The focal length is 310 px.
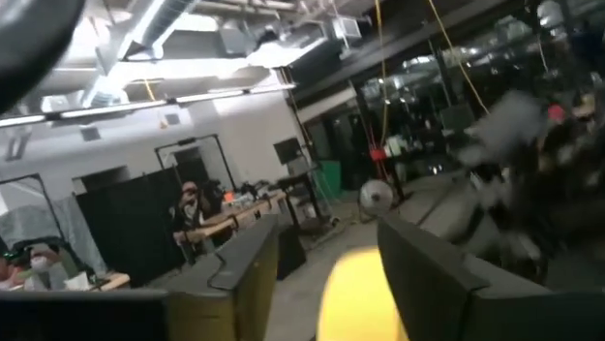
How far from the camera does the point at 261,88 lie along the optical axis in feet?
16.95

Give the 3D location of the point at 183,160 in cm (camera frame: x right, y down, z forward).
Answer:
(-166.0, -14.0, 436.2)

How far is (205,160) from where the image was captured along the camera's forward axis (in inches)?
177.17

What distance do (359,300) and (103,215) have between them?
500.4 centimetres

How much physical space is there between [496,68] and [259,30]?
10.314 feet

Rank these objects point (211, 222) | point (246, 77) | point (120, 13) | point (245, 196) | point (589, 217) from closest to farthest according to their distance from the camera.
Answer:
point (589, 217), point (120, 13), point (211, 222), point (245, 196), point (246, 77)

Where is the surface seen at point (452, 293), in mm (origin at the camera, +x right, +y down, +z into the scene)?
(31, 25, 64)

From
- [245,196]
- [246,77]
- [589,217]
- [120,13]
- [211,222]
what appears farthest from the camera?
[246,77]

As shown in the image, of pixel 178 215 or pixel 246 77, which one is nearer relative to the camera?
pixel 178 215

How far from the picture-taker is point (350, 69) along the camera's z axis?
16.594 ft

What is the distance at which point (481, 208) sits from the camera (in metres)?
0.21

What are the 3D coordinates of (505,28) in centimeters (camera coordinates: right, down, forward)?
(257.7, -179.7, 395.8)

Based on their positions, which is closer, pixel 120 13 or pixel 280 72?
pixel 120 13

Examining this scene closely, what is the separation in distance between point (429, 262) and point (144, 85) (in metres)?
4.75

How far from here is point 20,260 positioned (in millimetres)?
2825

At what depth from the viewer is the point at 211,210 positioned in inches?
148.10

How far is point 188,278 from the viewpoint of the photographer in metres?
0.06

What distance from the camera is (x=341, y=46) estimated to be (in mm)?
5042

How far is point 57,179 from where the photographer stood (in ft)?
13.76

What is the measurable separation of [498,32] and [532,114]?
4.83 m

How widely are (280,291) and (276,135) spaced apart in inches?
112.36

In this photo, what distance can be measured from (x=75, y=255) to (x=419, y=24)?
15.916ft
